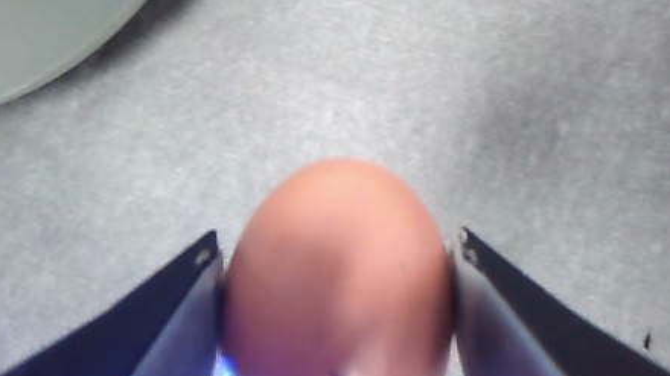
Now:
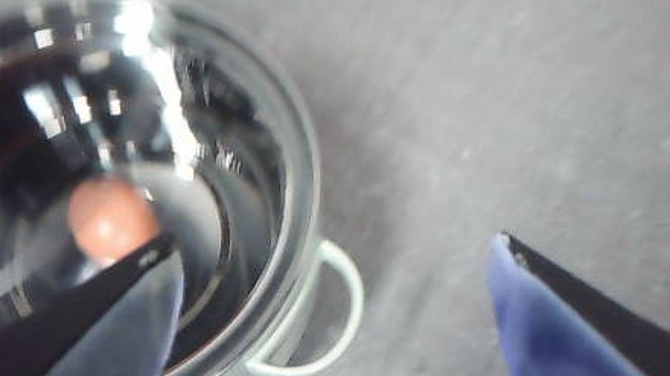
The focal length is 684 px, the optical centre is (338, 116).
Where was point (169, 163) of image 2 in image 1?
out of view
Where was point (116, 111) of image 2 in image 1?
out of view
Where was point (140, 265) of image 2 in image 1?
on the gripper
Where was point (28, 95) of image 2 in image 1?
out of view
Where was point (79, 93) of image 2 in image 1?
out of view
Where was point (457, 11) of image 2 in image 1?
out of view
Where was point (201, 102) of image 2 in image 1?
out of view
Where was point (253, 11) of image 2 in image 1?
out of view
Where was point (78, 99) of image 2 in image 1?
out of view
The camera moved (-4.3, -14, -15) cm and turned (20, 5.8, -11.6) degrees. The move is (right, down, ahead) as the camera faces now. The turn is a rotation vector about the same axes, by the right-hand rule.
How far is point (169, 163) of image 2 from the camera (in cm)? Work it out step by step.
In image 1: out of view, so can't triangulate
Depth by eye ≈ 46.8 cm
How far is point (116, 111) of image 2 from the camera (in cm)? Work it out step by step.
In image 1: out of view, so can't triangulate
Depth by eye ≈ 43.8 cm
